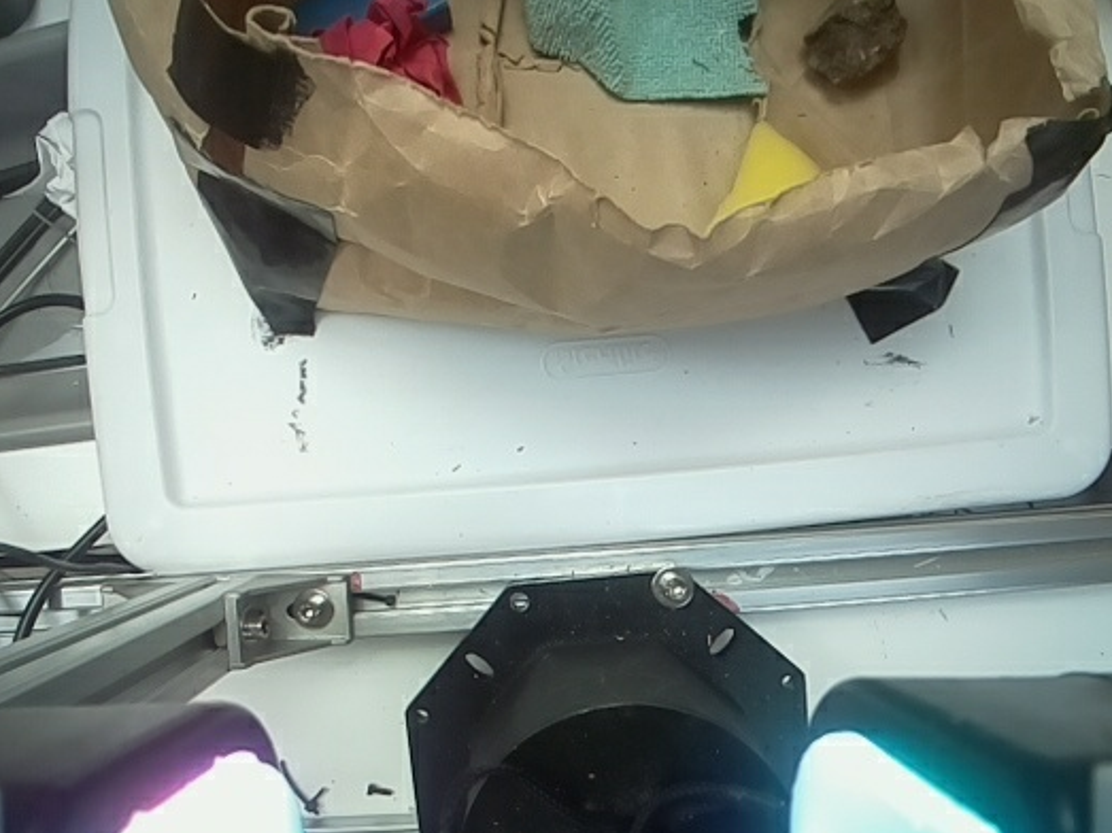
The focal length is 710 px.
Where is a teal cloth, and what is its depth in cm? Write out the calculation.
Location: (655, 39)
Edge pixels: (532, 41), (743, 41)
Size in the image = 743 - 532 = 211 px
Actual size ≈ 8.3 cm
Distance = focal length · actual size / size in the image = 710 · 8.3 / 211 = 27.9 cm
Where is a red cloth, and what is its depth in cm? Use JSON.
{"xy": [392, 39], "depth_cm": 24.2}
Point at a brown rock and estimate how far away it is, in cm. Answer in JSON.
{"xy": [860, 32], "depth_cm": 24.5}
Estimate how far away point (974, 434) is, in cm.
28.9
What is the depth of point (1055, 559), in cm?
29.0
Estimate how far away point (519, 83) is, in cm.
27.7
